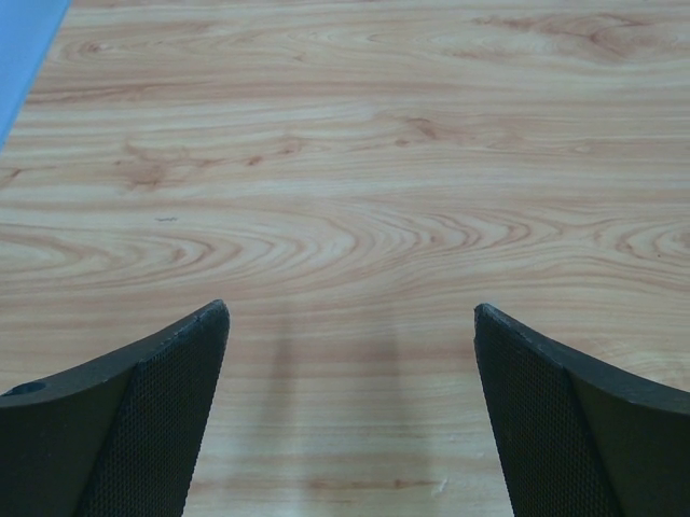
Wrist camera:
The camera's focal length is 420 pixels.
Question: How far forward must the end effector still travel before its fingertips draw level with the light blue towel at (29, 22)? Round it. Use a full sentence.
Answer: In the gripper's forward direction, the gap from the tips to the light blue towel at (29, 22) measures 0.30 m.

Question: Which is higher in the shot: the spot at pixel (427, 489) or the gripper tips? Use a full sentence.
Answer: The gripper tips are higher in the shot.

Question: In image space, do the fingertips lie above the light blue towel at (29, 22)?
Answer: No.

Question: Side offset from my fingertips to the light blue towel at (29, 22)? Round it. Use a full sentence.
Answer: The side-to-side move that centers the gripper on the light blue towel at (29, 22) is 0.27 m left.

